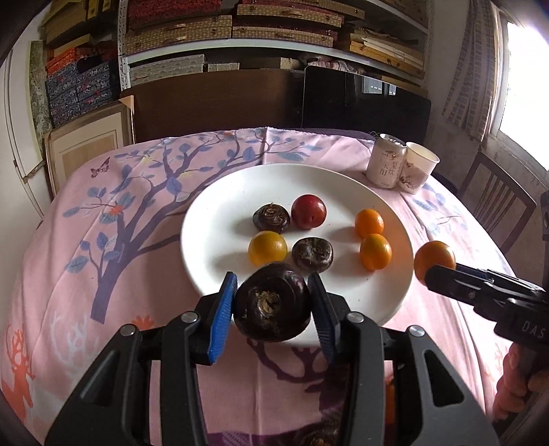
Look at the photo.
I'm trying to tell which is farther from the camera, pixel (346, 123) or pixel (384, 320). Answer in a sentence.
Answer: Comparing pixel (384, 320) and pixel (346, 123), the more distant object is pixel (346, 123).
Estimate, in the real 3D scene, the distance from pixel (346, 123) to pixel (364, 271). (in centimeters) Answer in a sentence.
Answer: distance from pixel (346, 123) to pixel (364, 271) is roughly 105.1 cm
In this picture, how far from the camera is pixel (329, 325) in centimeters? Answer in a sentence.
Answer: From the viewpoint of this photo, pixel (329, 325) is 7.5 cm away.
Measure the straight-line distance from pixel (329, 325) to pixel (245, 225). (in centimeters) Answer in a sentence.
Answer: Pixel (329, 325) and pixel (245, 225) sit about 18.6 cm from each other.
